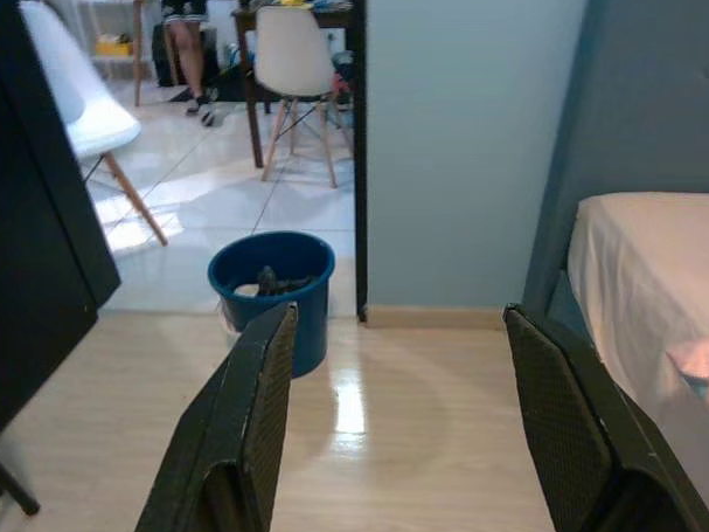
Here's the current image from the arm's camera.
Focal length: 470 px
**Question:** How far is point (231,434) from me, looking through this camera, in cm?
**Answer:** around 7.0 centimetres

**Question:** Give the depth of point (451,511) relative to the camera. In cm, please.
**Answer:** around 83.8 centimetres

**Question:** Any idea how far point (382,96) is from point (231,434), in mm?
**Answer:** around 944 millimetres

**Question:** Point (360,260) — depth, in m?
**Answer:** around 1.137 metres

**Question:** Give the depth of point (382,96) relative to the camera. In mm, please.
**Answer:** around 939 millimetres

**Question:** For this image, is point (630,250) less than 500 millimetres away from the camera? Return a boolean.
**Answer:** false

